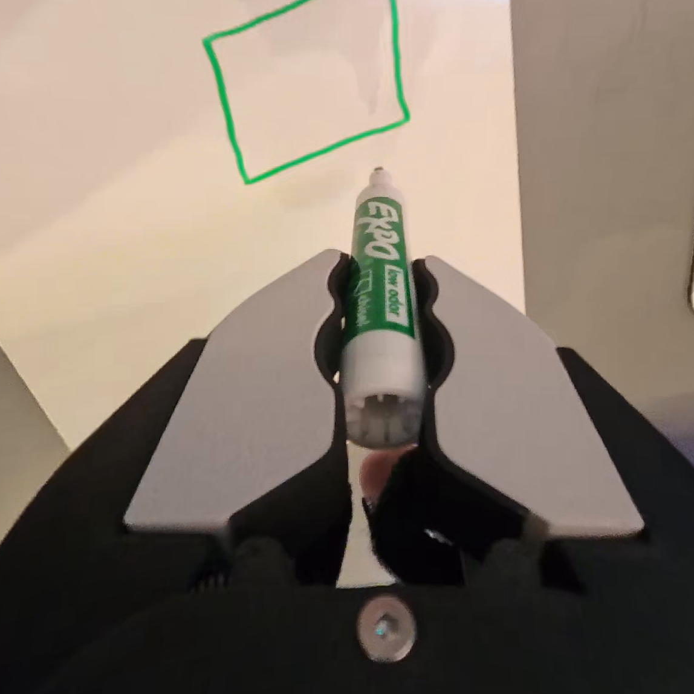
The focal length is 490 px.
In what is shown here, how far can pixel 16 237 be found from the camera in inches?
7.24

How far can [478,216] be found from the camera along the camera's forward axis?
222 millimetres

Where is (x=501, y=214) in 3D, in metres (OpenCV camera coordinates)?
(0.076, -0.065, 0.224)

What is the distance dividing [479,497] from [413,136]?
0.169 meters

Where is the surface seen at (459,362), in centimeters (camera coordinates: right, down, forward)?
(2.1, 0.2, 9.0)

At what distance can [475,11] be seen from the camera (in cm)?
17.6

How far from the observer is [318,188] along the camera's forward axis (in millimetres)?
198

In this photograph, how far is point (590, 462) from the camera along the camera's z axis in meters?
0.072

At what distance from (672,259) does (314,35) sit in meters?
0.234

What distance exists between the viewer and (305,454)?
75mm

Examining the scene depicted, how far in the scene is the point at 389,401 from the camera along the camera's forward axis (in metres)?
0.093

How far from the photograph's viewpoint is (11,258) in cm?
18.7

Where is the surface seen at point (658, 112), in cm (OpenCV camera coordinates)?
(15.5, -11.7, 21.6)

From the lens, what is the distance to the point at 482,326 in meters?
0.098
